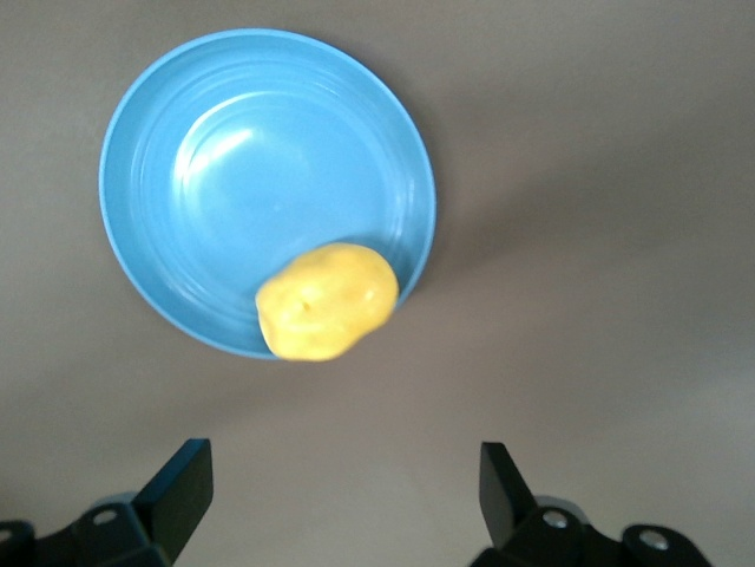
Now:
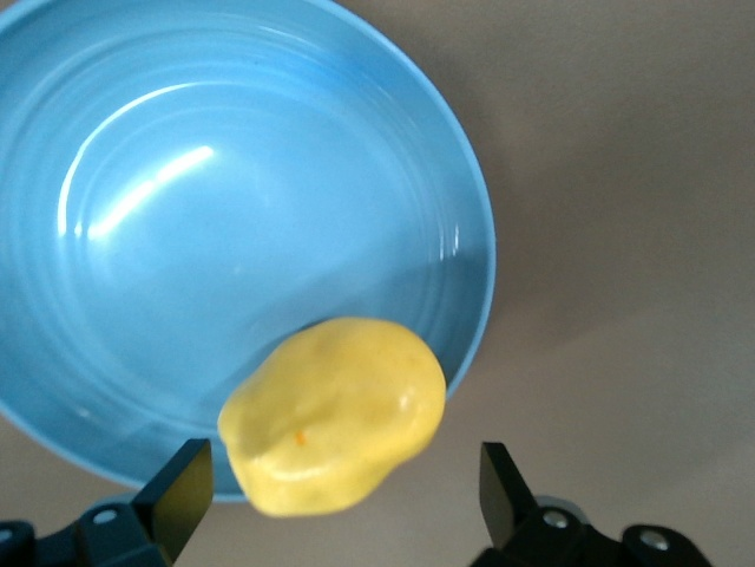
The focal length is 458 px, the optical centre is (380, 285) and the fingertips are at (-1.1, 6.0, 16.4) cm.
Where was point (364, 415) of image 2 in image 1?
[345, 295]
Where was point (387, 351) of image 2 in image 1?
[362, 261]
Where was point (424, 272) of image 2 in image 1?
[392, 222]
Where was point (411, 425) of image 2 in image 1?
[373, 304]
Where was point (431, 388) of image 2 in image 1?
[387, 284]
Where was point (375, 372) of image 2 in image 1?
[353, 272]
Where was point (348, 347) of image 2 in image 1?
[339, 257]
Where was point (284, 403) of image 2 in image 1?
[299, 285]
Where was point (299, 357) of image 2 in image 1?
[309, 261]
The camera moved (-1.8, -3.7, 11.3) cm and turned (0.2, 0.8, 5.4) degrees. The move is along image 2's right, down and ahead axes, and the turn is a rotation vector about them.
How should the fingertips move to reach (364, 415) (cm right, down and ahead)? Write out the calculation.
Match in image 1: (345, 295)
Lens distortion: small
With the camera's turn undone = (345, 295) rotated by (-0.2, -0.8, -5.4) degrees = (340, 300)
Parallax in y = 300 - 415 = -115 px
Pixels from centre = 300 - 285 = 15 px
Depth = (focal length × move down - pixels from centre × move ahead) / parallax = (458 × (-3.7) - 15 × 11.3) / (-115) = (-1694.6 - 169.5) / (-115) = -1864.1 / (-115) = 16.2 cm
Right of the camera = (x - centre x) × depth / focal length = (364 - 380) × 16.2 / 458 = -0.6 cm
Down from the camera = (y - centre y) × depth / focal length = (415 - 285) × 16.2 / 458 = 4.6 cm
From the fingertips = (right, down, depth) - fingertips = (-0.6, 4.6, 16.2) - (-1.1, 6.0, 16.4) = (0.5, -1.4, -0.2) cm
Between the fingers? maybe
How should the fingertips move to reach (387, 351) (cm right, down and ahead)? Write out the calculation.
Match in image 1: (362, 261)
Lens distortion: small
With the camera's turn undone = (362, 261) rotated by (-0.2, -0.8, -5.4) degrees = (353, 265)
Parallax in y = 265 - 351 = -86 px
Pixels from centre = 265 - 285 = -20 px
Depth = (focal length × move down - pixels from centre × move ahead) / parallax = (458 × (-3.7) - (-20) × 11.3) / (-86) = (-1694.6 - (-226)) / (-86) = -1468.6 / (-86) = 17.1 cm
Right of the camera = (x - centre x) × depth / focal length = (387 - 380) × 17.1 / 458 = 0.3 cm
Down from the camera = (y - centre y) × depth / focal length = (351 - 285) × 17.1 / 458 = 2.5 cm
From the fingertips = (right, down, depth) - fingertips = (0.3, 2.5, 17.1) - (-1.1, 6.0, 16.4) = (1.4, -3.5, 0.7) cm
Between the fingers? no
